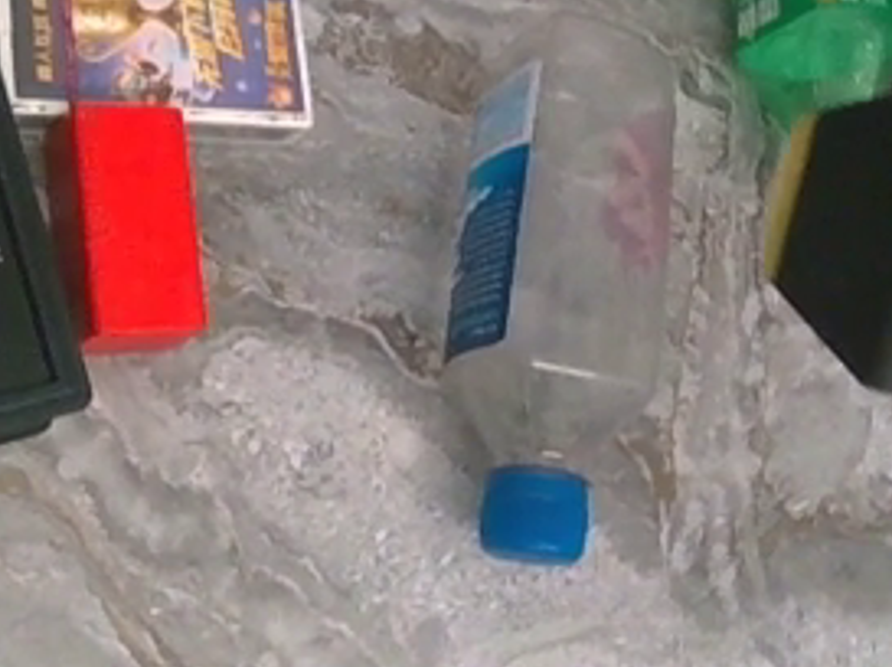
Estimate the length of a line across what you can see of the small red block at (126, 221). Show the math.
Physical span ≈ 6.3 cm
Opposite edges: (114, 105), (141, 349)
Apparent span = √((141 − 114)² + (349 − 105)²) = 245 px
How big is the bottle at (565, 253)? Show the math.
Physical span ≈ 16.5 cm
Opposite edges: (527, 561), (594, 22)
Apparent span = √((594 − 527)² + (561 − 22)²) = 543 px
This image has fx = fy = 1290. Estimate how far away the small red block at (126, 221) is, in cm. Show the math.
Distance from the camera = focal length × physical span / apparent span = 1290 × 6.3 / 245 = 33.2 cm
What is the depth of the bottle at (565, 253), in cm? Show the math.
Distance from the camera = focal length × physical span / apparent span = 1290 × 16.5 / 543 = 39.2 cm
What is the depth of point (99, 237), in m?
0.32
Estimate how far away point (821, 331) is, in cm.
24.8
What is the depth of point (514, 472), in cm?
35.5
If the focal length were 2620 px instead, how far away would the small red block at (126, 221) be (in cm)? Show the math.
Distance from the camera = focal length × physical span / apparent span = 2620 × 6.3 / 245 = 67.4 cm
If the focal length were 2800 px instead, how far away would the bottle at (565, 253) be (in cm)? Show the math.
Distance from the camera = focal length × physical span / apparent span = 2800 × 16.5 / 543 = 85.1 cm
